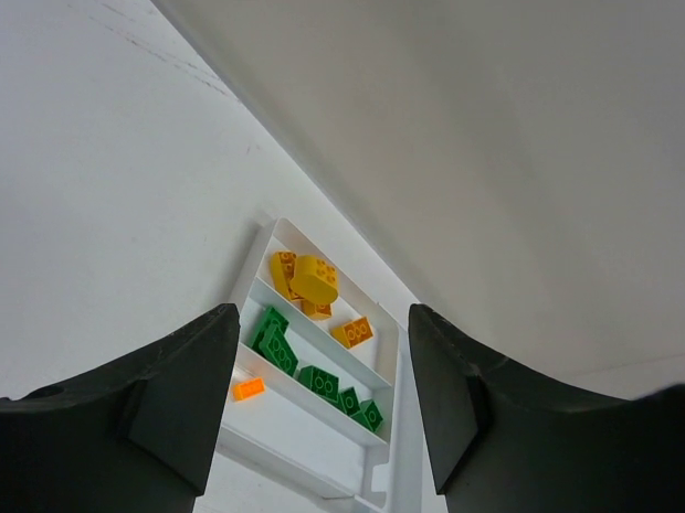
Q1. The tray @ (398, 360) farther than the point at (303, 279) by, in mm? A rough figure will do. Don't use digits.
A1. one hundred twenty millimetres

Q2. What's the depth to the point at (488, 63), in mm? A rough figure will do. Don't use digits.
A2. five hundred forty-three millimetres

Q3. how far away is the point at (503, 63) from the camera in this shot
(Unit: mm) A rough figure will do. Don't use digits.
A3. five hundred forty millimetres

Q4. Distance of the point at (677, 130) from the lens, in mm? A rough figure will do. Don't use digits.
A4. five hundred fifty-three millimetres

